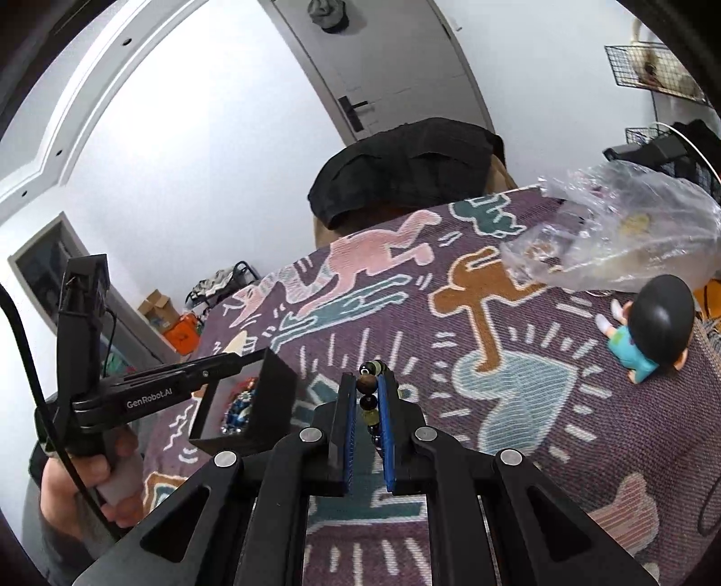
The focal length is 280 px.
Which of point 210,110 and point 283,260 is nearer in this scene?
point 210,110

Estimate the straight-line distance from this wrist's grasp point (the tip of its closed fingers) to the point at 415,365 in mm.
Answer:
150

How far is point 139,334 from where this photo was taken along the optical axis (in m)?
2.134

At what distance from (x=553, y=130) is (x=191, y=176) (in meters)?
2.073

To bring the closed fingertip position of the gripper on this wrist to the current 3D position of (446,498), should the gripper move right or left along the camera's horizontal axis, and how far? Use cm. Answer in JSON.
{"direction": "right", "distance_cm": 1.7}

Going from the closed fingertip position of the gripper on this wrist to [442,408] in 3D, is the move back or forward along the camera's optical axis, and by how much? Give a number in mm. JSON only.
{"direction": "forward", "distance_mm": 94}

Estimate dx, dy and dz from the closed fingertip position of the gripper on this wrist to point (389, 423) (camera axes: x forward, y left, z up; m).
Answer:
(-0.047, -0.006, 0.001)

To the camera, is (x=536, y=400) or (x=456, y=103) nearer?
(x=536, y=400)

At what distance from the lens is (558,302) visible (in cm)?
23.7

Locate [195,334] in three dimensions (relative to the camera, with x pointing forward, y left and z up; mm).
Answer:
(2246, 1579, -224)

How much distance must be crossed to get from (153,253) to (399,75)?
2253mm

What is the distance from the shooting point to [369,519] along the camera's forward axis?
16.7 centimetres

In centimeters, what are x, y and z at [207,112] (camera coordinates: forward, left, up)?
(119.9, 98.8, 124.3)

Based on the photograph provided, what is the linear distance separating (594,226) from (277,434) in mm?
376

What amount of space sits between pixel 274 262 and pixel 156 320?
1.431m

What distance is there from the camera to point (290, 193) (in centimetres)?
160.3

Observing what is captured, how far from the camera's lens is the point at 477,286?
0.308m

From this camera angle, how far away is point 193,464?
0.288 m

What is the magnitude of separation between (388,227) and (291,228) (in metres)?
1.465

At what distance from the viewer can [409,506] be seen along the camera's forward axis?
16.7cm

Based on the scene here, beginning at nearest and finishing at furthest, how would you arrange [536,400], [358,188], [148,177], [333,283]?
1. [536,400]
2. [333,283]
3. [358,188]
4. [148,177]

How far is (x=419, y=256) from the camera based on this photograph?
41.2cm

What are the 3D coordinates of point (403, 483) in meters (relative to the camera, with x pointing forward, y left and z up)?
(0.061, -0.010, -0.045)

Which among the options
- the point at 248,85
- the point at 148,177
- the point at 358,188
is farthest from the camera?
the point at 148,177

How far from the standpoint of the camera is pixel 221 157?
1.413 m

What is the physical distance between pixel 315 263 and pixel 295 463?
0.468 m
